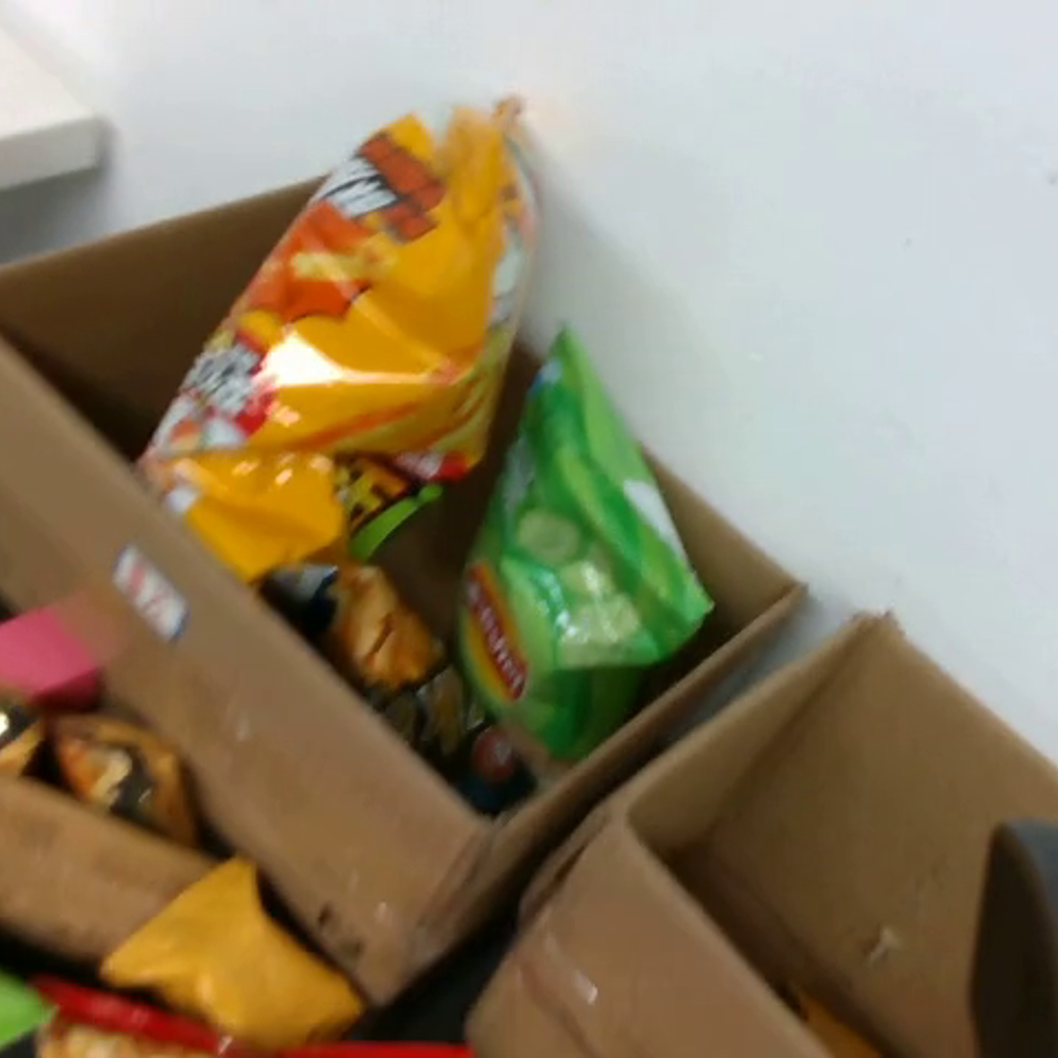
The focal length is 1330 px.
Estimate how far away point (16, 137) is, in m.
0.734
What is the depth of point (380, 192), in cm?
50.2
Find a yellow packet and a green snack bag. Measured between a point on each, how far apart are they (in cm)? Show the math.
Yellow packet: at (349, 369), depth ~ 48.2 cm
Green snack bag: at (580, 594), depth ~ 53.3 cm
Difference in the image plane ~ 11.8 cm
Depth difference = 53.3 - 48.2 = 5.1 cm
Distance = sqrt(difference in the image plane**2 + depth difference**2) = sqrt(11.8**2 + 5.1**2) = 12.9 cm
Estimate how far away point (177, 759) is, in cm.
54.7
